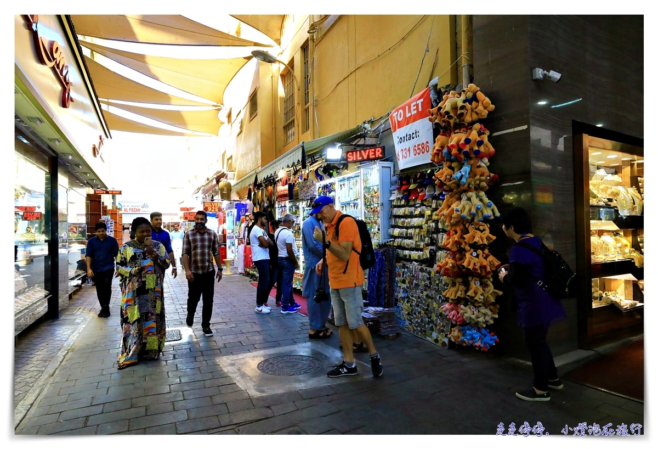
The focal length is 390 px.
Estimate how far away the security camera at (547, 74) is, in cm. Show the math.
Opposite edges: (532, 73), (561, 77)
Actual span ≈ 33.9 cm
Apparent span = √((561 - 532)² + (77 - 73)²) = 29 px
Depth = focal length × actual span / apparent span = 390 × 33.9 / 29 = 455.9 cm
